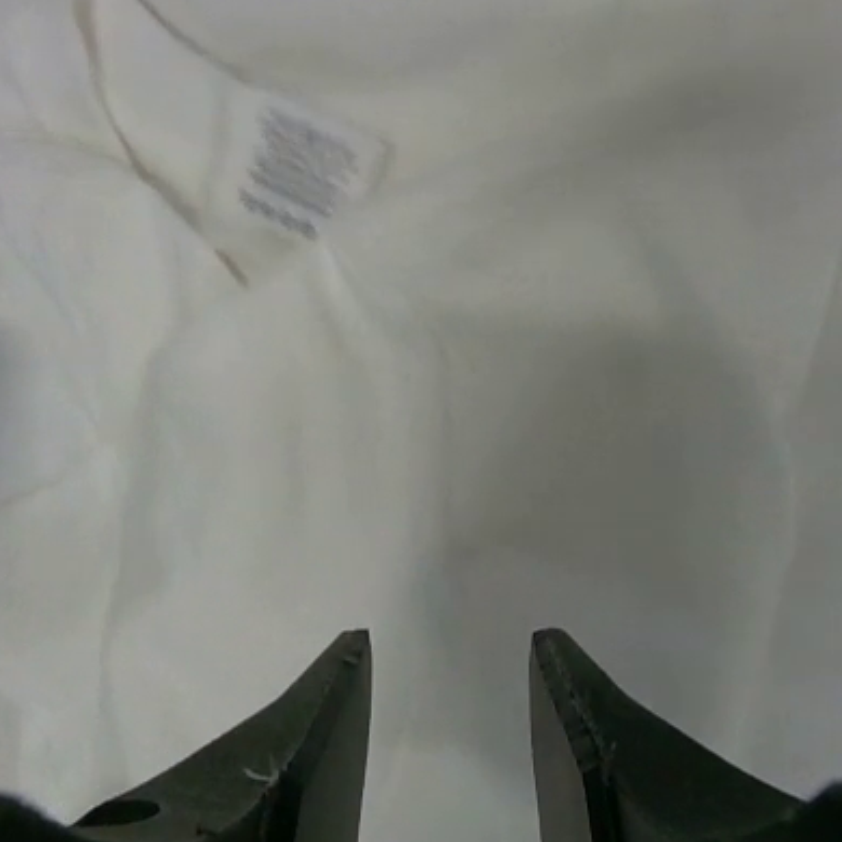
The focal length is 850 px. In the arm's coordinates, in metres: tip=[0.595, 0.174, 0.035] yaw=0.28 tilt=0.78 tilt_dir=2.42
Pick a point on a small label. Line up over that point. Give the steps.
Small label: at (303, 165)
Spot straight below the gripper: (547, 581)
Offset right in the picture ≈ -0.062 m
Offset up in the picture ≈ 0.094 m
Picture right, in the arm's axes = (cos(yaw), sin(yaw)) = (cos(0.28), sin(0.28)) = (0.961, 0.276)
Picture up, in the arm's axes = (-sin(yaw), cos(yaw)) = (-0.276, 0.961)
Move = offset right * picture right + offset up * picture up = -0.062 * (0.961, 0.276) + 0.094 * (-0.276, 0.961) = (-0.086, 0.073) m
New position = tip + move = (0.595, 0.174) + (-0.086, 0.073) = (0.509, 0.247) m
Distance to move = sqrt((-0.086)^2 + 0.073^2) = 0.113 m
Lined up before the move (within 0.02 m)? 0.113 >= 0.02, so no
